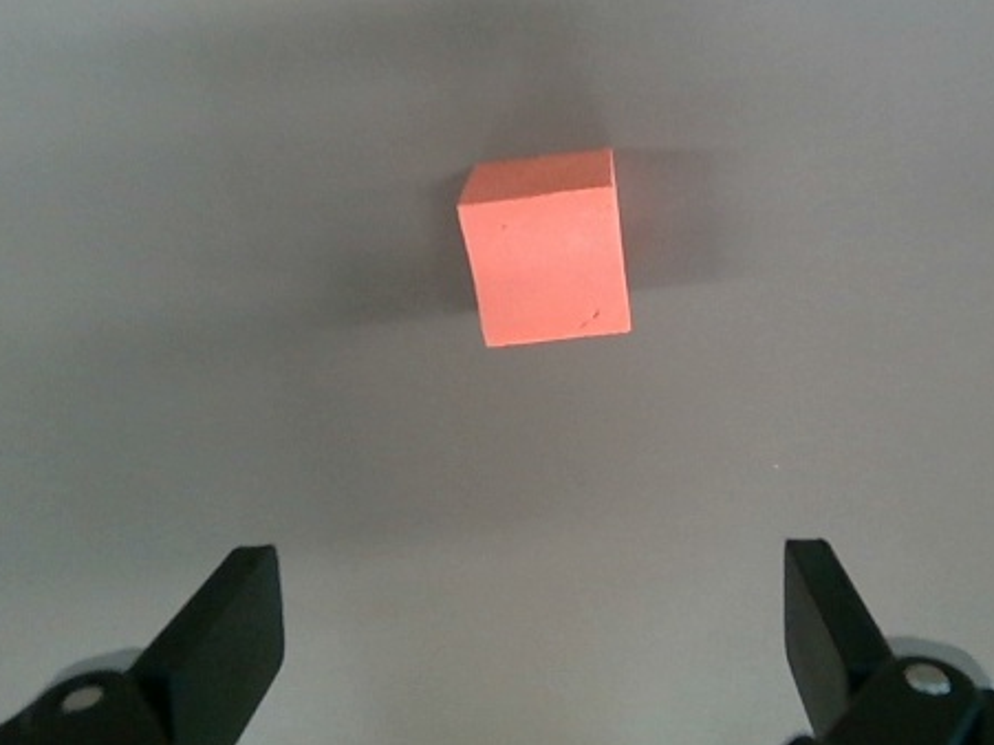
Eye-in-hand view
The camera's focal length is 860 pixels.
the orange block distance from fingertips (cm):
17.7
